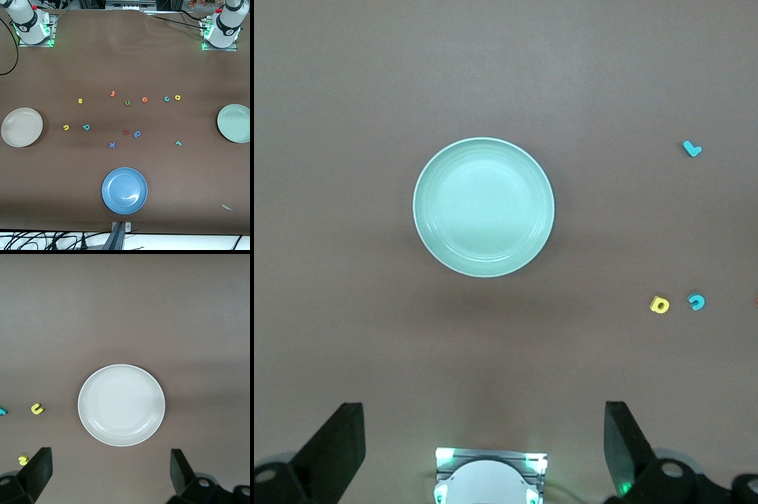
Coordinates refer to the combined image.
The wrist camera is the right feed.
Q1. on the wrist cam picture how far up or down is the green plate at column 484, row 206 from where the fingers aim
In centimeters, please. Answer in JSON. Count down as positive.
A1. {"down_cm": -9.7}

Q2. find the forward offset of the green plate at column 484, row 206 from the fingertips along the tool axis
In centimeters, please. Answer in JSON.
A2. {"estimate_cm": 43.6}

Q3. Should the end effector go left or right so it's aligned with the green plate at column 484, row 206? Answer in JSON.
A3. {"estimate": "left"}

